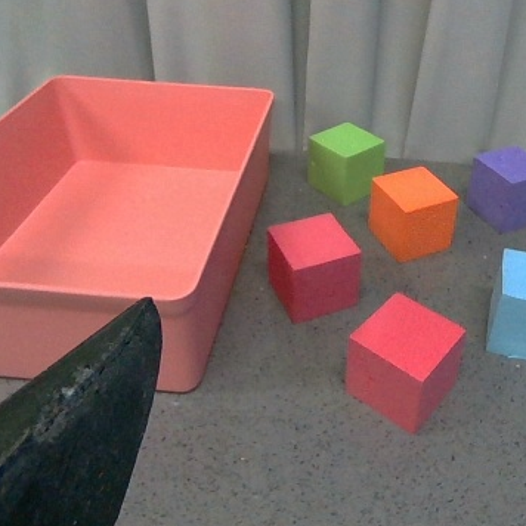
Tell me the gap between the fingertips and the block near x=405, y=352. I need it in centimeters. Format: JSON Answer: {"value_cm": 30.2}
